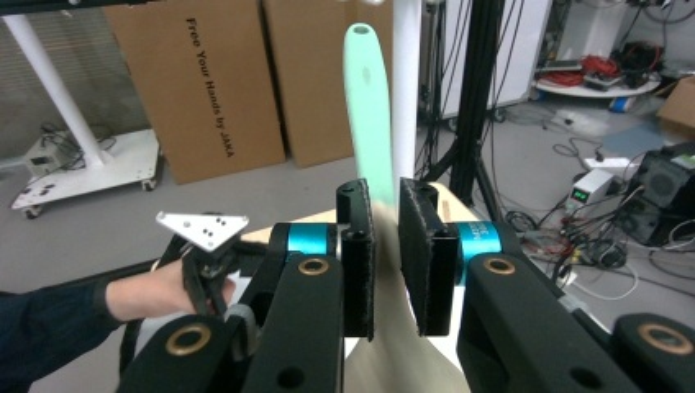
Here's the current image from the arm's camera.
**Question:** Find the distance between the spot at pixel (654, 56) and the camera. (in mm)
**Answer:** 2376 mm

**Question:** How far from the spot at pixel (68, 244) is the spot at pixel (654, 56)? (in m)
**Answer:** 3.632 m

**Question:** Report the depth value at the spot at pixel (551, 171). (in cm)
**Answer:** 188.7 cm

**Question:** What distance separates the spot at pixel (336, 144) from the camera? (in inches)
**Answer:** 79.2 in

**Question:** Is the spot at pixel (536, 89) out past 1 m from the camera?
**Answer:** yep

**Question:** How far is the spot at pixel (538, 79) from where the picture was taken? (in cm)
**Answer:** 249.1 cm

